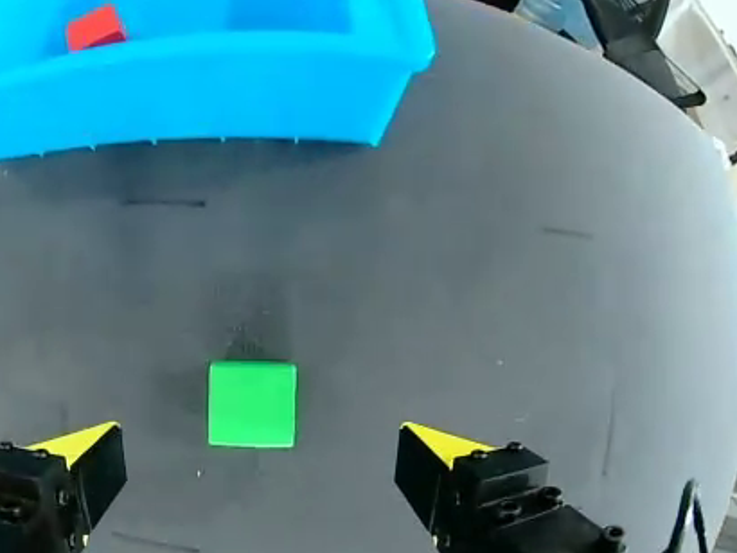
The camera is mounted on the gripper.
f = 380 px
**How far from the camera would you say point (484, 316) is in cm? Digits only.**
16.9

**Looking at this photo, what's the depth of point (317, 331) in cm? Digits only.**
15.0

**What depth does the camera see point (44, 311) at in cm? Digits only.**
12.3

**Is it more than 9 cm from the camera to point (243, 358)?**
yes

